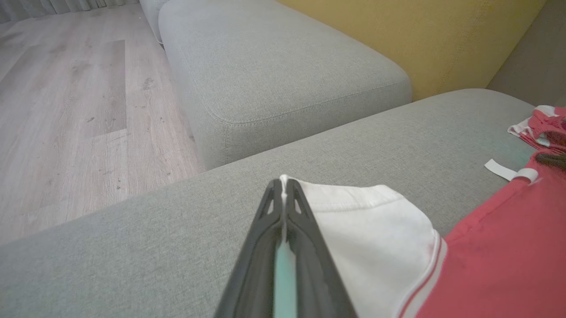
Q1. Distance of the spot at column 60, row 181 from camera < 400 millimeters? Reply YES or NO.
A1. NO

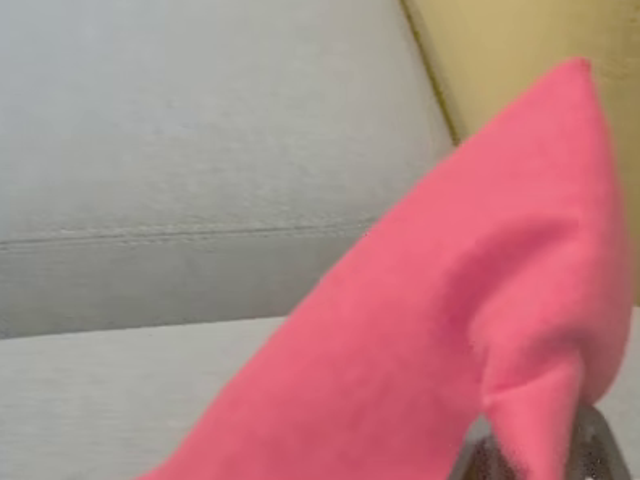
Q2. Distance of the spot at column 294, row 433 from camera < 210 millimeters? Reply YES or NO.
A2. YES

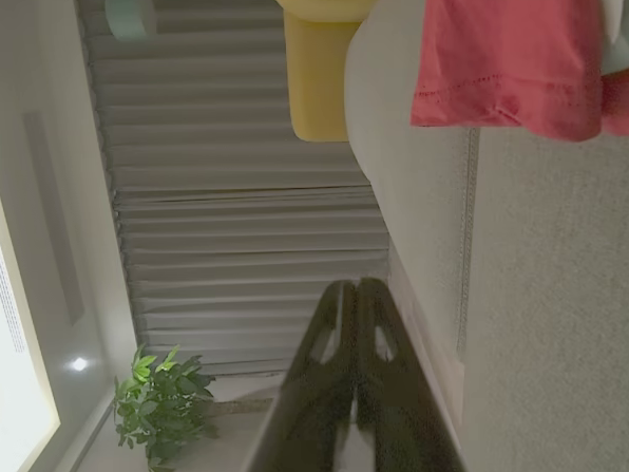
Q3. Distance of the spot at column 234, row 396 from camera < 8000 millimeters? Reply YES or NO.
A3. YES

